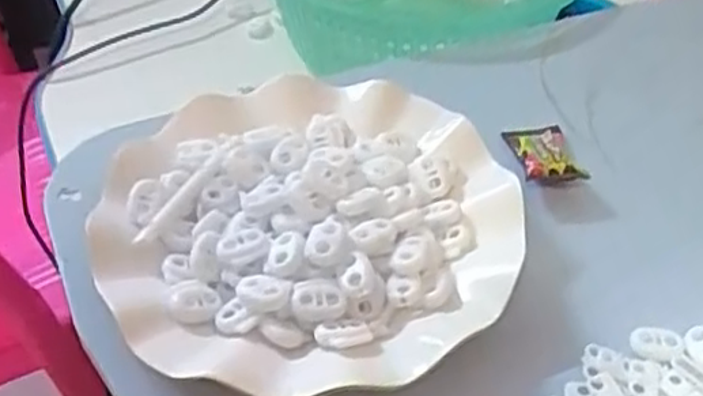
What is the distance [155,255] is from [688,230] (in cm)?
24.7

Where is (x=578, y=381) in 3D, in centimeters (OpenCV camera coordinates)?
(9.2, 7.4, 33.5)

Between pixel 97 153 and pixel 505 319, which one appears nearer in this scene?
pixel 505 319

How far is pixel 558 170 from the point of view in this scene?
0.41 metres

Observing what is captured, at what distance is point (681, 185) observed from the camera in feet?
1.39

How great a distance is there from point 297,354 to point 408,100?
0.16m

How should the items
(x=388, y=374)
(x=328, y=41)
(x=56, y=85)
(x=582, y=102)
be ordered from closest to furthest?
(x=388, y=374), (x=582, y=102), (x=328, y=41), (x=56, y=85)

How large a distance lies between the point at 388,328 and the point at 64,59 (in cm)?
39.4

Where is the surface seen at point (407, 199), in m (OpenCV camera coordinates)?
(0.025, 0.001, 0.380)

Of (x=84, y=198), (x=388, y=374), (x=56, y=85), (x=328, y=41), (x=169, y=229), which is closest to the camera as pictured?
(x=388, y=374)

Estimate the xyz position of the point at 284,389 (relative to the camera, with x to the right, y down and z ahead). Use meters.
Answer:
(-0.025, 0.071, 0.313)

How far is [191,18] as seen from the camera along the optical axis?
673 millimetres

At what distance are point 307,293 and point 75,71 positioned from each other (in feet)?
1.23

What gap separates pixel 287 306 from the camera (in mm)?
338

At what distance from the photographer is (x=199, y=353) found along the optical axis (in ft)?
1.07

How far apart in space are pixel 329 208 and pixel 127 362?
104 millimetres

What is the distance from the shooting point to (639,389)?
32.8 centimetres

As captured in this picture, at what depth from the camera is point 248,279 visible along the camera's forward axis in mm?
347

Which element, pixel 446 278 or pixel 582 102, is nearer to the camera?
pixel 446 278

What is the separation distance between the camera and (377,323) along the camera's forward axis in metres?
0.34

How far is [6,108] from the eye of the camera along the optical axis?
3.527 feet

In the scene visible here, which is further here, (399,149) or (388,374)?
(399,149)
